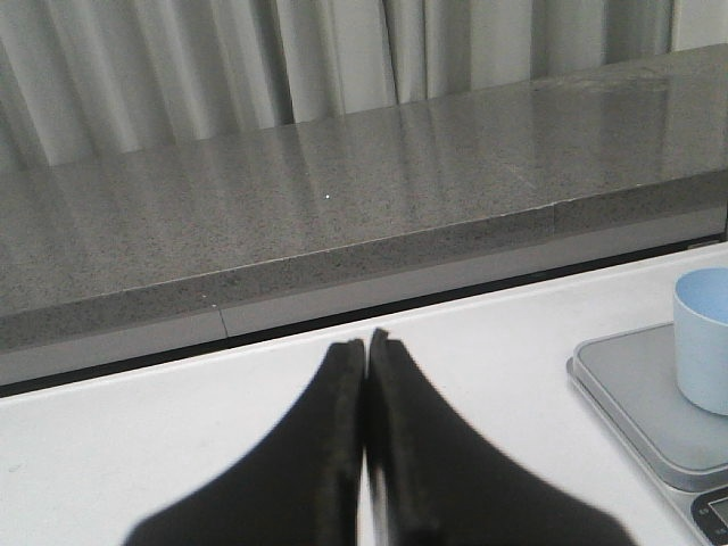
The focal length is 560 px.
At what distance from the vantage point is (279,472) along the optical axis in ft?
0.228

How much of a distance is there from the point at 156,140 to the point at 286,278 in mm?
701

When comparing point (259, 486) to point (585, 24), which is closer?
point (259, 486)

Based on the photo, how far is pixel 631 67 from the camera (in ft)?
3.686

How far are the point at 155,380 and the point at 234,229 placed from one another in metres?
0.191

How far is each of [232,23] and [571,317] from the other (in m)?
0.830

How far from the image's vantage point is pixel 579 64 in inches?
47.43

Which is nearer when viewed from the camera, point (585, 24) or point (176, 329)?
point (176, 329)

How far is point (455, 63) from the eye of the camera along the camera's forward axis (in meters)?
1.166

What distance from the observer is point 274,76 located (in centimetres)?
111.4

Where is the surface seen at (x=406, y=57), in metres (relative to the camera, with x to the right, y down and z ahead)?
(0.083, -0.379, 1.114)

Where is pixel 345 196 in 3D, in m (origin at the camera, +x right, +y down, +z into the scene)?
(-0.025, -0.066, 0.712)

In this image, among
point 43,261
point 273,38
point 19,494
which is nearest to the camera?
point 19,494

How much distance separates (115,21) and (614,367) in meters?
1.012

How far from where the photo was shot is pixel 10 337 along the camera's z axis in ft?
1.860

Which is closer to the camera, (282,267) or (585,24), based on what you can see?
(282,267)

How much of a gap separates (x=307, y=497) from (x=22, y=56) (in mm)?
1176

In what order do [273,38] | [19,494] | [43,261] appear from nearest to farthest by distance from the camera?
[19,494] → [43,261] → [273,38]

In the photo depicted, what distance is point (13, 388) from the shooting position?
23.52 inches

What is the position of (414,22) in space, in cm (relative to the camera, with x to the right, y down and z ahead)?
(9.6, -43.7, 108.6)

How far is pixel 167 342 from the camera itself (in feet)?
1.975

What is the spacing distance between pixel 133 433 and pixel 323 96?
2.676 feet

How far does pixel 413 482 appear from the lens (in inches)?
2.69
